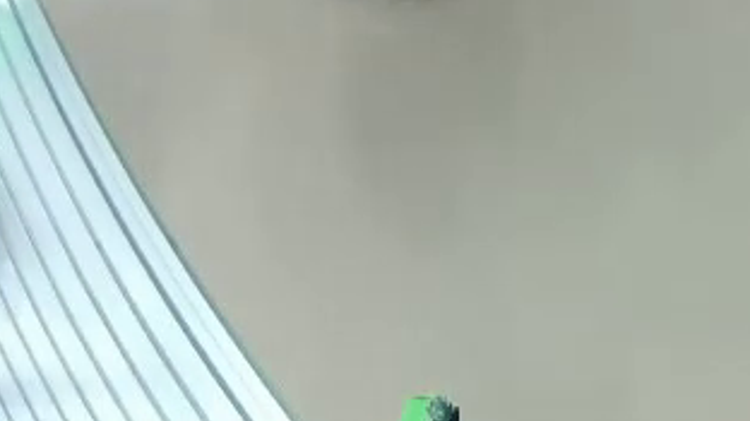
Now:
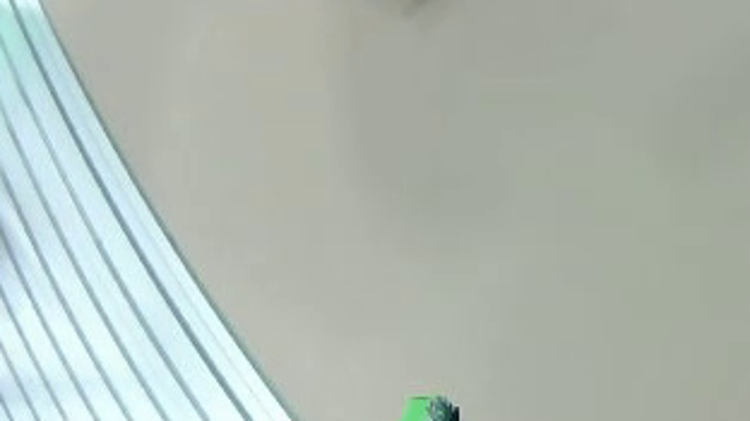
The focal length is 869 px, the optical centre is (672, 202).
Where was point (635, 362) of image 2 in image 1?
[635, 363]
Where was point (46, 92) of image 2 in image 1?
[47, 94]
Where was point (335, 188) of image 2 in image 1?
[335, 190]
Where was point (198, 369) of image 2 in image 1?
[198, 370]
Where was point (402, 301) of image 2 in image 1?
[403, 303]
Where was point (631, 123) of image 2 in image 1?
[631, 125]
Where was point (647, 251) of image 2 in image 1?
[647, 252]
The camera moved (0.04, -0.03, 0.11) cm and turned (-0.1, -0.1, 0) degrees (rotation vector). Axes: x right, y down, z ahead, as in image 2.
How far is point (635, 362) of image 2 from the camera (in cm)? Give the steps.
In image 1: (635, 363)
Lens distortion: small
Without the rotation = (635, 363) rotated by (0.1, 0.1, 0) degrees = (637, 361)
Disparity in x = 637 - 635 = 2 px, too small to triangulate
Depth by eye ≈ 35.6 cm
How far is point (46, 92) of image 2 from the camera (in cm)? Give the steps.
In image 1: (47, 94)
Lens distortion: too large to triangulate
Depth by eye ≈ 60.4 cm
